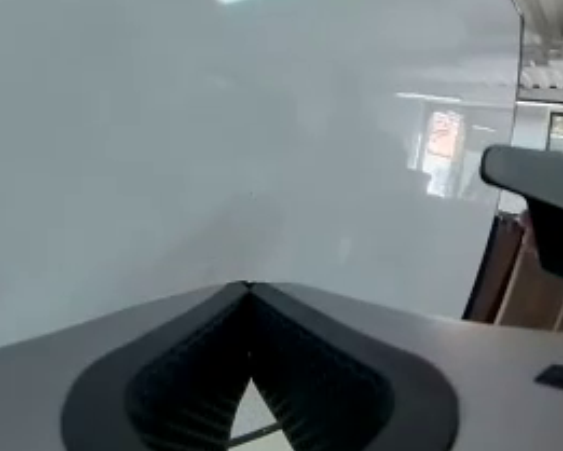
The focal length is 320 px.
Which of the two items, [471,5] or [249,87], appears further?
[471,5]

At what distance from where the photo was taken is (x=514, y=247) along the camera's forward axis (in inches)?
82.82

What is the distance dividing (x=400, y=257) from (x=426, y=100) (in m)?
0.248

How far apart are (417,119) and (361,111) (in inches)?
5.46

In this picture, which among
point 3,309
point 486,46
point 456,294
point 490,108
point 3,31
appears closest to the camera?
point 3,31

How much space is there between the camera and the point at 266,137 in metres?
0.284

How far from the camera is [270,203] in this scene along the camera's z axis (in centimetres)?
31.4

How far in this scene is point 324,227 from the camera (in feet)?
1.236

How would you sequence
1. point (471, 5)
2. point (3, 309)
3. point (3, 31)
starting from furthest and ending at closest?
point (471, 5) → point (3, 309) → point (3, 31)

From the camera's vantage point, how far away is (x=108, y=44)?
17.5 cm

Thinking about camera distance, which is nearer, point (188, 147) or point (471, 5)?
point (188, 147)

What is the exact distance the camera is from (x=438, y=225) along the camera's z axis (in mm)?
596

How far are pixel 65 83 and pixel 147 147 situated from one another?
7.4cm

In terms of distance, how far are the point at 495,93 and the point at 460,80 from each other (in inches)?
9.19

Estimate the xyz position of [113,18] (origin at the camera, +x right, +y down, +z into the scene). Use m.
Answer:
(-0.113, -0.132, 0.169)

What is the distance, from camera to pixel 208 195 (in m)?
0.268

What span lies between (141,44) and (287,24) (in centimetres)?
13.8

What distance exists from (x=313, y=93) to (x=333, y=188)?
111mm

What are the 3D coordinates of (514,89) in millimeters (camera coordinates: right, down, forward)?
(670, -335, 769)

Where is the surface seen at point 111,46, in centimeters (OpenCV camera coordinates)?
(-11.5, -11.4, 17.7)

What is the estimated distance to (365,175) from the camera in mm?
396

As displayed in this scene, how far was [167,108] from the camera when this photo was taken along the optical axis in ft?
0.717
